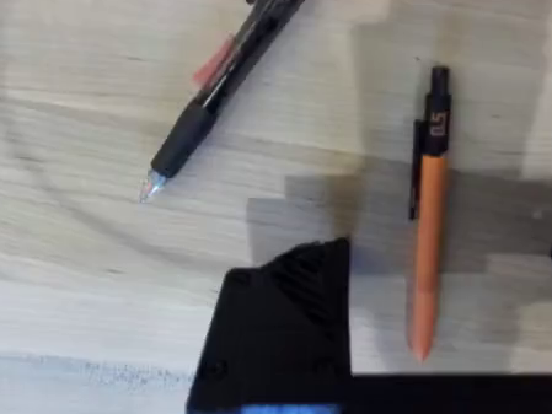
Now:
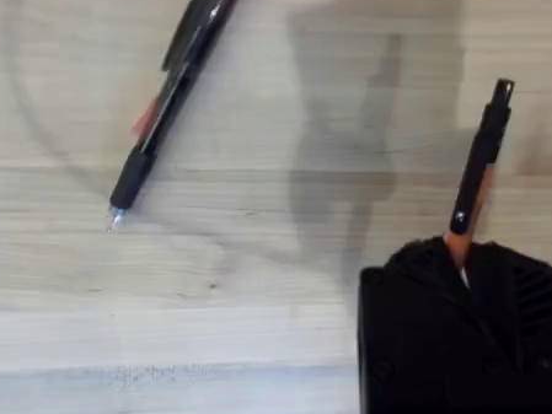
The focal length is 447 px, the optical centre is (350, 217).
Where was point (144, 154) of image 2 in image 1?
[206, 110]
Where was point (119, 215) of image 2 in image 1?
[160, 184]
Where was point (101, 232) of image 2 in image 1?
[132, 202]
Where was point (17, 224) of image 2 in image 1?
[32, 176]
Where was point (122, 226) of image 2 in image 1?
[160, 198]
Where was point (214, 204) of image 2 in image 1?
[278, 187]
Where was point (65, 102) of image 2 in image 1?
[116, 28]
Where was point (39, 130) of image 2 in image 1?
[78, 60]
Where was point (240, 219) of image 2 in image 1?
[305, 210]
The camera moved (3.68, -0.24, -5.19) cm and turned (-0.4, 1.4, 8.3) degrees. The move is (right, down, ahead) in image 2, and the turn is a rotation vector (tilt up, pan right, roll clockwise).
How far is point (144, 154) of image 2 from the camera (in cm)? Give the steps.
Same point in image 1: (206, 110)
Lens distortion: small
Without the rotation = (206, 110) rotated by (0.4, -1.4, -8.3) degrees = (179, 129)
Disparity in x = 179 - 144 = 35 px
Pixels from centre = 179 - 350 = -171 px
Depth = (focal length * move right - pixels from centre * move ahead) / disparity = (447 * 3.68 - (-171) * (-5.19)) / 35 = (1644.96 - 887.49) / 35 = 757.47 / 35 = 21.6 cm
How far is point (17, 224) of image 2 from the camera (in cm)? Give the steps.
Same point in image 1: (32, 176)
Lens distortion: small
Without the rotation = (32, 176) rotated by (0.4, -1.4, -8.3) degrees = (12, 220)
Disparity in x = 12 - 17 = -5 px, too small to triangulate
Depth ≈ 23.9 cm
